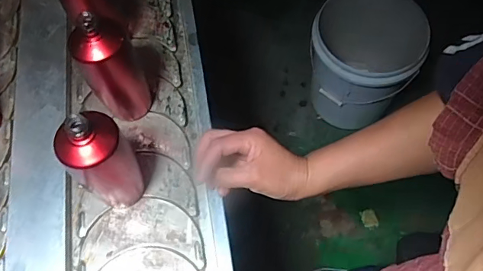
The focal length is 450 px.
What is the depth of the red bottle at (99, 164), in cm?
61.0
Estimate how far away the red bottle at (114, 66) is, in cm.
67.1
